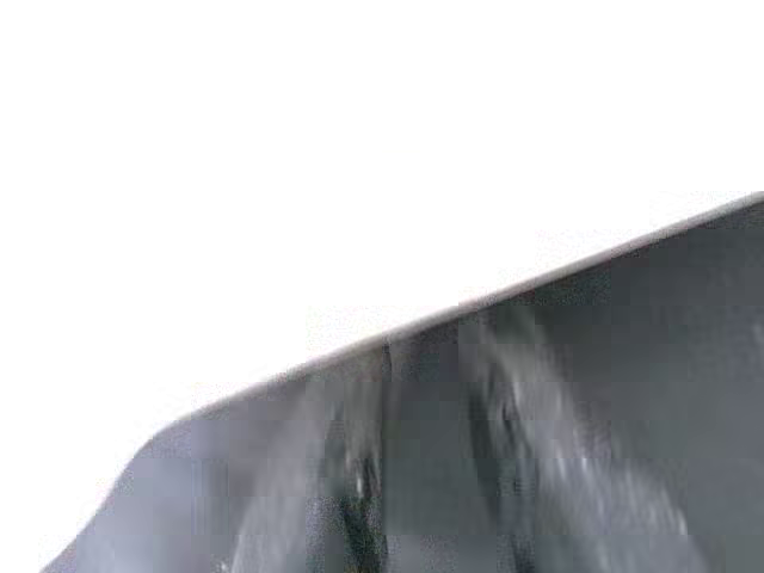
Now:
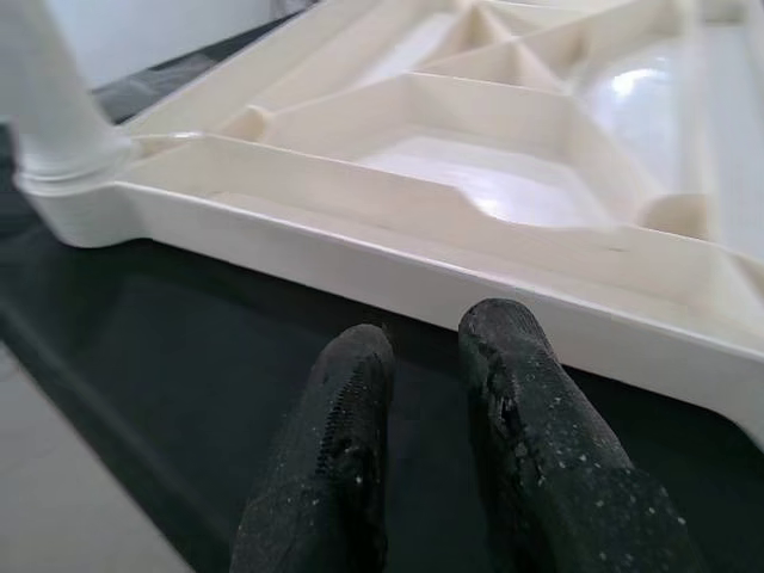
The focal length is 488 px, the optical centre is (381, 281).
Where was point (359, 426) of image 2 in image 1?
on the gripper
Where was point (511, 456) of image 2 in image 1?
on the gripper
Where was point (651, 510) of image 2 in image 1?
on the gripper
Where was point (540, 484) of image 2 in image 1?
on the gripper
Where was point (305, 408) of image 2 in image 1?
on the gripper
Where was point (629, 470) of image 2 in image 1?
on the gripper
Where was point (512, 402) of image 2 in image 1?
on the gripper
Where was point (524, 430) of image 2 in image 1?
on the gripper
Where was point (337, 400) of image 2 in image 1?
on the gripper
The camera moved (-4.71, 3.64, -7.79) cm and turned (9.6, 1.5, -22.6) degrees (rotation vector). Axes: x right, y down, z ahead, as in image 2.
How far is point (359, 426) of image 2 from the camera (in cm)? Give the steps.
Same point in image 1: it moves with the camera, so can't triangulate
Depth ≈ 6.5 cm
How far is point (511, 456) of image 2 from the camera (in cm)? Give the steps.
Same point in image 1: it moves with the camera, so can't triangulate
Depth ≈ 6.0 cm
